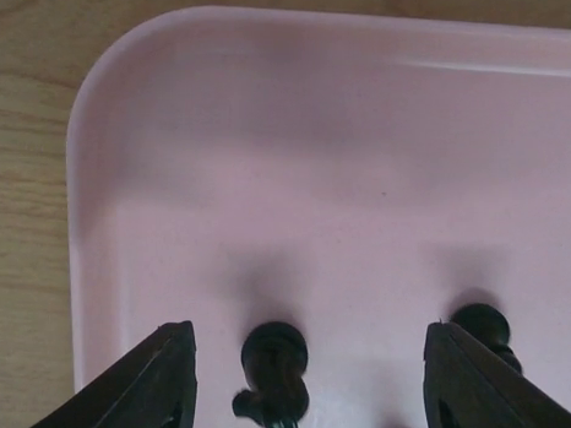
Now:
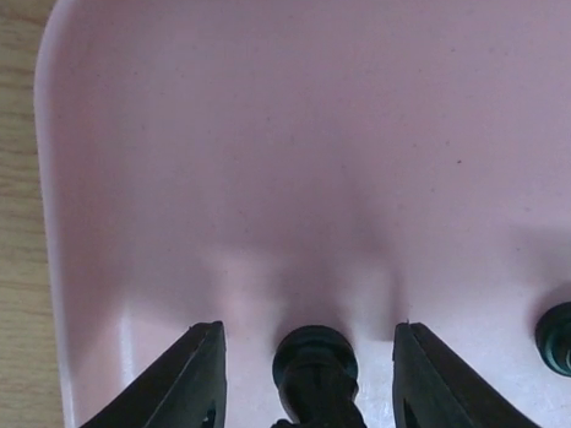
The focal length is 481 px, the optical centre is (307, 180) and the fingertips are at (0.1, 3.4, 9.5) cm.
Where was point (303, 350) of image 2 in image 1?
[265, 339]
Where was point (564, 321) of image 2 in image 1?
[467, 318]
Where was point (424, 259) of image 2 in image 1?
[359, 269]
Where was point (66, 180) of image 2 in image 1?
[86, 205]
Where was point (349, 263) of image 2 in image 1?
[303, 271]
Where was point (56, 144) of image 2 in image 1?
[81, 178]
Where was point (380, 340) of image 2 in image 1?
[325, 332]
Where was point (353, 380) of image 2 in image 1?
[302, 362]
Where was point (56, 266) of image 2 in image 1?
[76, 275]
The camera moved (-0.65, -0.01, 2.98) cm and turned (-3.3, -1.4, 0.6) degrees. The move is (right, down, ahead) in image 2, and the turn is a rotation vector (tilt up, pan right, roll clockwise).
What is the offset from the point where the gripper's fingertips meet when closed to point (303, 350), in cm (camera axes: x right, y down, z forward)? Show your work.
Same point in image 1: (265, 339)
Lens distortion: small
Without the rotation = (265, 339) rotated by (3.3, 1.4, -0.6) degrees = (279, 309)
Parallax in y = 309 − 350 = -41 px
Pixels from centre = 309 − 180 = 129 px
Depth = (focal length × move down − pixels from centre × move ahead) ÷ parallax = (481 × (-0.01) − 129 × 2.98) ÷ (-41) = (-4.81 − 384.42) ÷ (-41) = -389.23 ÷ (-41) = 9.5 cm
Right of the camera = (x − centre x) × depth ÷ focal length = (303 − 307) × 9.5 ÷ 481 = -0.1 cm
Down from the camera = (y − centre y) × depth ÷ focal length = (350 − 180) × 9.5 ÷ 481 = 3.4 cm
From the fingertips = (right, down, depth) − fingertips = (-0.1, 3.4, 9.5) − (0.1, 3.4, 9.5) = (-0.2, 0.0, 0.0) cm
Would the fingertips close on that exact spot? yes
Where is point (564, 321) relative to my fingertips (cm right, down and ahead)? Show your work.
Same point in image 1: (467, 318)
Lens distortion: small
Without the rotation = (467, 318) rotated by (3.3, 1.4, -0.6) degrees = (479, 288)
Parallax in x = 479 − 564 = -85 px
Pixels from centre = 479 − 307 = 172 px
Depth = (focal length × move right − pixels from centre × move ahead) ÷ parallax = (481 × (-0.65) − 172 × 2.98) ÷ (-85) = (-312.65 − 512.56) ÷ (-85) = -825.21 ÷ (-85) = 9.7 cm
Right of the camera = (x − centre x) × depth ÷ focal length = (564 − 307) × 9.7 ÷ 481 = 5.2 cm
Down from the camera = (y − centre y) × depth ÷ focal length = (321 − 180) × 9.7 ÷ 481 = 2.8 cm
From the fingertips = (right, down, depth) − fingertips = (5.2, 2.8, 9.7) − (0.1, 3.4, 9.5) = (5.1, -0.6, 0.2) cm
Would the fingertips close on that exact spot? no
